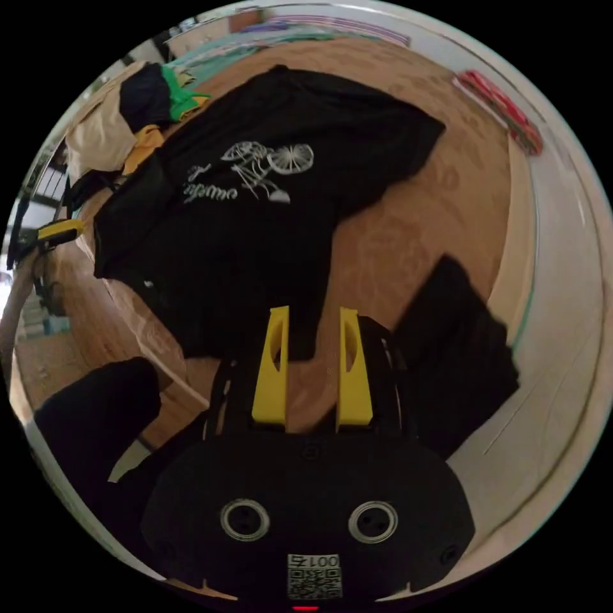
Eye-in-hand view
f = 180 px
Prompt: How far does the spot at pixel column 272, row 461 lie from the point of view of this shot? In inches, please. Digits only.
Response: 1.7

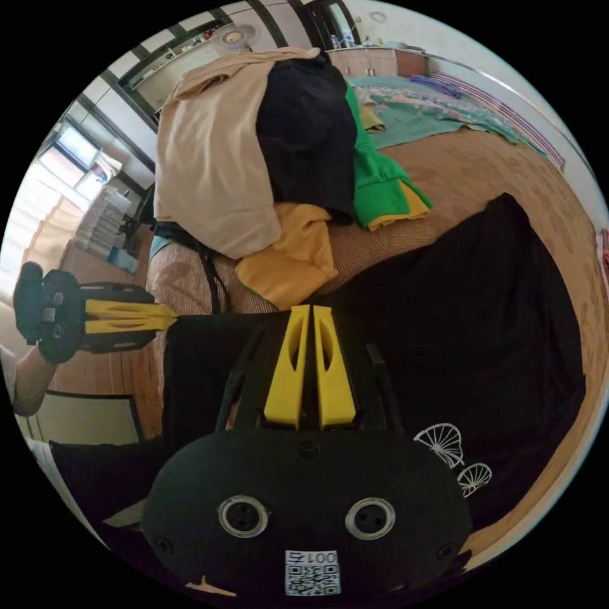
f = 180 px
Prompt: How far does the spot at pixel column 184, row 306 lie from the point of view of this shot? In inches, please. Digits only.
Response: 14.5

